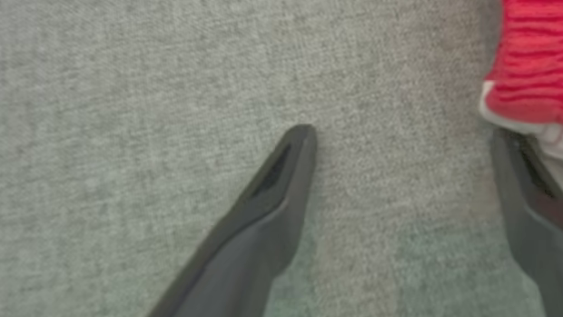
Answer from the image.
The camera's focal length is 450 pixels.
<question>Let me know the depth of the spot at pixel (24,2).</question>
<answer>The spot at pixel (24,2) sits about 0.126 metres away.</answer>
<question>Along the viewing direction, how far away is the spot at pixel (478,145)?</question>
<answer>Around 0.095 metres.</answer>
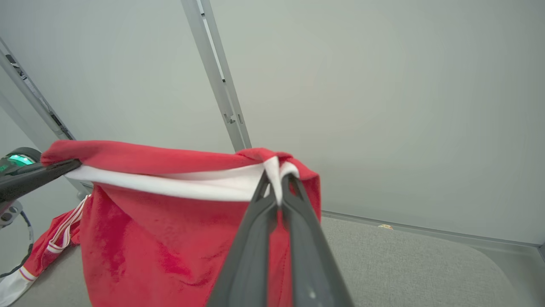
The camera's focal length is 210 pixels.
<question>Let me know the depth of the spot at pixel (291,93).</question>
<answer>The spot at pixel (291,93) sits about 0.600 metres away.</answer>
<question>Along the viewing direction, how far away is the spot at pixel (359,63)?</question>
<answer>Around 0.499 metres.</answer>
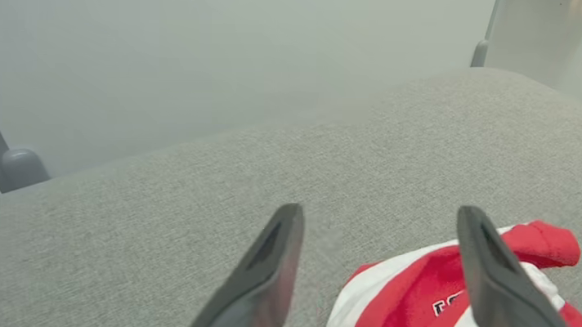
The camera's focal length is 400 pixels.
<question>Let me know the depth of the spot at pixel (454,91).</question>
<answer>The spot at pixel (454,91) sits about 0.462 metres away.</answer>
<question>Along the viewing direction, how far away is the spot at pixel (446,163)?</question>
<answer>Around 0.330 metres.</answer>
